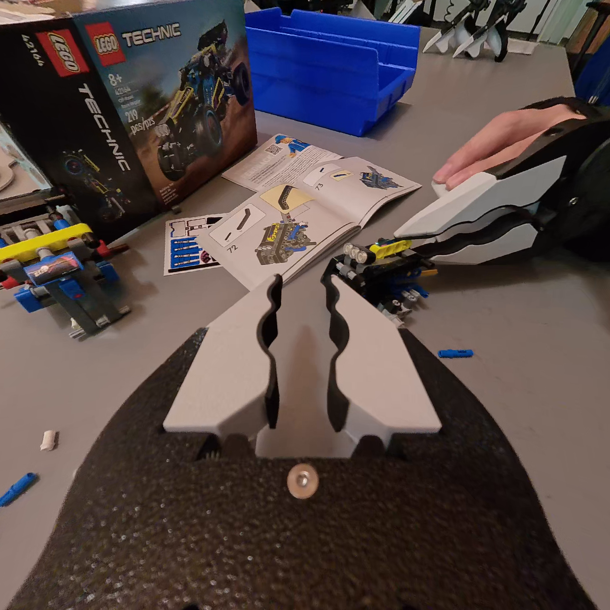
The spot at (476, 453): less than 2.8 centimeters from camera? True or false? False
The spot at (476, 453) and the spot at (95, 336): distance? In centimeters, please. About 23.2 centimeters
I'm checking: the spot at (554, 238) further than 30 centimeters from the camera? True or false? False
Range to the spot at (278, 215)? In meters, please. About 0.256 meters
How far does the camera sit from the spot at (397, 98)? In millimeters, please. About 429 millimeters
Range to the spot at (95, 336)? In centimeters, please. About 18.8 centimeters
